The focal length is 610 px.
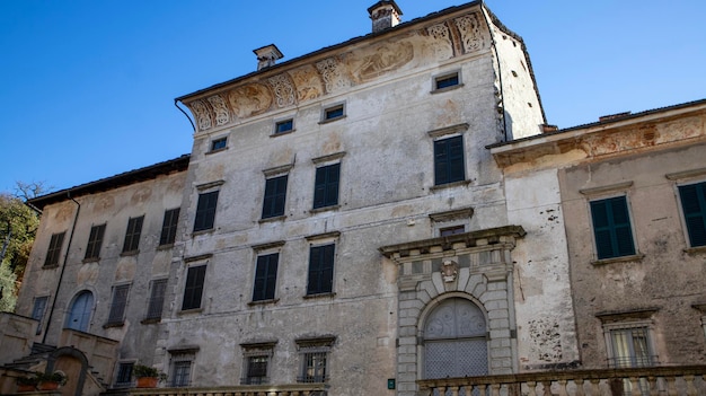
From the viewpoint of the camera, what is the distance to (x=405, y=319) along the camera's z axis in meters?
17.0

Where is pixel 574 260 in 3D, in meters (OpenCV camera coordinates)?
(5.67, 1.59, 15.60)

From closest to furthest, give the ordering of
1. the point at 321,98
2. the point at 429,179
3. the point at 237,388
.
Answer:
the point at 237,388, the point at 429,179, the point at 321,98

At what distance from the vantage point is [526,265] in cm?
1617

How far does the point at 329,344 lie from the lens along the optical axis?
17.9m

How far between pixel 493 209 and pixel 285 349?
7.51 m

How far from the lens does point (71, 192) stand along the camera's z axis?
92.3 ft

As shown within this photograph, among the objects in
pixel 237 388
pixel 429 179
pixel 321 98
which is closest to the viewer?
pixel 237 388

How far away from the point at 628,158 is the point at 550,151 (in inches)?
78.2

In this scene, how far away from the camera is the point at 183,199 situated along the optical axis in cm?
2380

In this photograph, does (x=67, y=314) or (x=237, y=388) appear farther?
(x=67, y=314)

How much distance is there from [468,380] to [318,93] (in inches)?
518

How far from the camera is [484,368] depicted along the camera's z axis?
51.2 feet

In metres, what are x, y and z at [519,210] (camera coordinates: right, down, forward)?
(4.62, 0.34, 16.94)

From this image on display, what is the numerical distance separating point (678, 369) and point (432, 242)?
7581 mm

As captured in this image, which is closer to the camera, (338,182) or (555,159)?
(555,159)

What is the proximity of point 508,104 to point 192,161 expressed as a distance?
41.0ft

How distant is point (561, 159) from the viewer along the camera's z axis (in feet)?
55.4

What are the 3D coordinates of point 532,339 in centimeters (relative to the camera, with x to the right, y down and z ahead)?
(451, 354, 1528)

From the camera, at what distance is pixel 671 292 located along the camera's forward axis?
560 inches

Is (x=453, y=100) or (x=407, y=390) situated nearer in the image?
(x=407, y=390)

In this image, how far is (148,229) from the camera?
25031mm

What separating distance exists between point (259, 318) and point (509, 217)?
27.7ft
